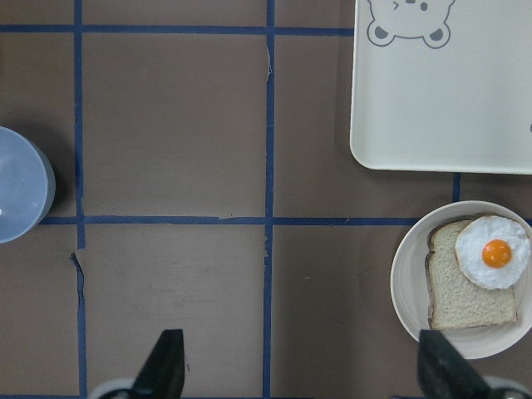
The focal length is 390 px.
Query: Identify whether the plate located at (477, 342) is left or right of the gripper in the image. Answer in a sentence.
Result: With the gripper as reference, the plate located at (477, 342) sits to the right.
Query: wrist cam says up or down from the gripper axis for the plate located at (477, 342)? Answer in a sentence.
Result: For the jaws to point directly at the plate located at (477, 342), the camera frame direction is down.
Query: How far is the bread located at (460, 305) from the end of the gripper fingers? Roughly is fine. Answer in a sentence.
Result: The bread located at (460, 305) sits 40 centimetres from the gripper's fingertips.
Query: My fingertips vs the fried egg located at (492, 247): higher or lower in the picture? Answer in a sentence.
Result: The fingertips are lower in the picture.
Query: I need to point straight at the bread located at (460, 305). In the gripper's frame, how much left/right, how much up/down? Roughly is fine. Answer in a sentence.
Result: Aligning the claw with the bread located at (460, 305) in the gripper frame takes 23 centimetres to the right and 11 centimetres down.
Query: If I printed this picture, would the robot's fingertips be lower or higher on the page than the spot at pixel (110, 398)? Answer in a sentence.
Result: In the picture, the robot's fingertips appear higher than the spot at pixel (110, 398).
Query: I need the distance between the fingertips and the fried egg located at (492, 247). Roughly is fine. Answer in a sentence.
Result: The distance separating the fried egg located at (492, 247) from the fingertips is 40 centimetres.
